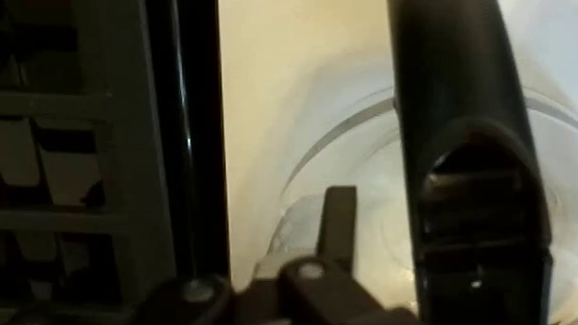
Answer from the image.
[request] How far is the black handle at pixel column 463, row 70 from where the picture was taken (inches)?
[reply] 6in, roughly.
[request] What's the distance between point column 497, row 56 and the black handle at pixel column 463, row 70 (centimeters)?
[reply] About 1cm, straight-line.
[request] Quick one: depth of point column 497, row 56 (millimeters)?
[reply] Approximately 148mm.
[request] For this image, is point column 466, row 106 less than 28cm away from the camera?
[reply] Yes.
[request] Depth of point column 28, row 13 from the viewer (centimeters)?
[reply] I'd say 27cm.
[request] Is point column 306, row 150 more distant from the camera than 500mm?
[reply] No.
